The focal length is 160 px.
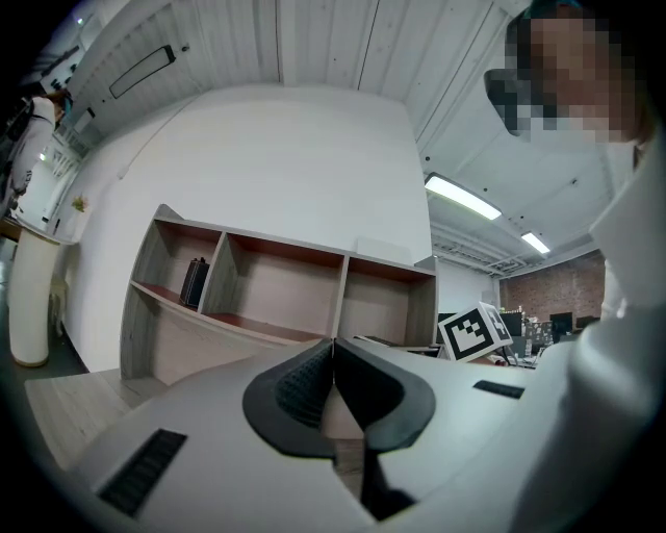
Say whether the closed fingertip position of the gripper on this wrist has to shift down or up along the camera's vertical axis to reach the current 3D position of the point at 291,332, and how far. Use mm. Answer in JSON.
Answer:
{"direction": "down", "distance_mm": 120}

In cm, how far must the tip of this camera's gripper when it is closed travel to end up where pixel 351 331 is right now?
36.0

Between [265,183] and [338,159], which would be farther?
[338,159]

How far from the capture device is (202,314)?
0.283m

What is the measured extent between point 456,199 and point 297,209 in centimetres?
182.5

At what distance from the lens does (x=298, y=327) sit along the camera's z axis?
0.422m

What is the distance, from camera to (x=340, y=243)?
509 mm

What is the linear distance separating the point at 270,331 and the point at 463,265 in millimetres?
4942

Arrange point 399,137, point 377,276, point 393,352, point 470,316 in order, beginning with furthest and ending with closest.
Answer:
point 399,137
point 377,276
point 470,316
point 393,352

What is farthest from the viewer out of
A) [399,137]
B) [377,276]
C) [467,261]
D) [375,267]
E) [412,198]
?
[467,261]

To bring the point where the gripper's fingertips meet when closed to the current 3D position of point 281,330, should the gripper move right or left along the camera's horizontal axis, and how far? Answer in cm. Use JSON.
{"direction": "left", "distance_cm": 13.6}

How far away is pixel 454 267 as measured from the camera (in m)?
3.524

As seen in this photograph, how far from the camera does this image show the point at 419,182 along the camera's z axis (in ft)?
2.115

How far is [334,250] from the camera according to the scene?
36.0 centimetres

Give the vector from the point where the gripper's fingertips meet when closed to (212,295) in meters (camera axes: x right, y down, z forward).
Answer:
(-0.298, 0.021, 0.213)

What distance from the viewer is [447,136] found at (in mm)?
1148

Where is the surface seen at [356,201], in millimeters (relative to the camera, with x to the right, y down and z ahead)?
(90, -238, 562)

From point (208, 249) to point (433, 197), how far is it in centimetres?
264.4

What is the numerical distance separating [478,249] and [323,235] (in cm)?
380.7

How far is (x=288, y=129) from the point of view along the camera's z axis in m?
0.648

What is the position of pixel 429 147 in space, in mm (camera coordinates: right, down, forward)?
(1072, -1303, 1337)

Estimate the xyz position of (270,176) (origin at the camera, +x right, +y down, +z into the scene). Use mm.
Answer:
(-247, -350, 551)

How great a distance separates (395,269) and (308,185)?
0.436 meters

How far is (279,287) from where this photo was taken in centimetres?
44.5

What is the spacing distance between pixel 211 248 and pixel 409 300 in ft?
2.190

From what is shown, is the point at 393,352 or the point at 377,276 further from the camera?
the point at 377,276
